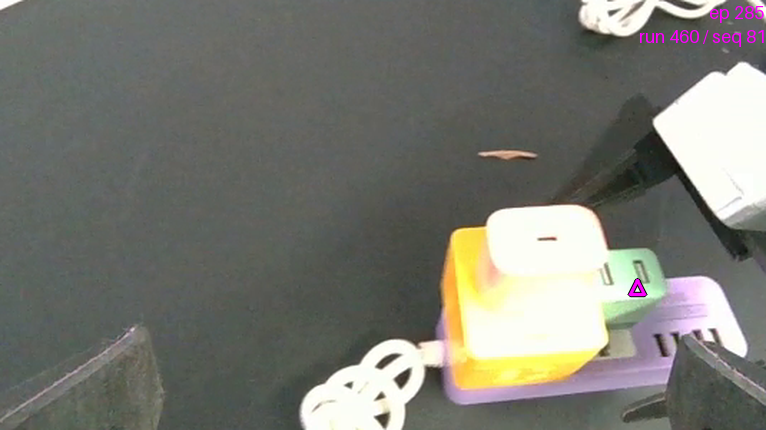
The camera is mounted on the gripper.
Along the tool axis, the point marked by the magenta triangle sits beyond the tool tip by 6 inches.
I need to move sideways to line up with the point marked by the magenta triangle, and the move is 4 inches right.
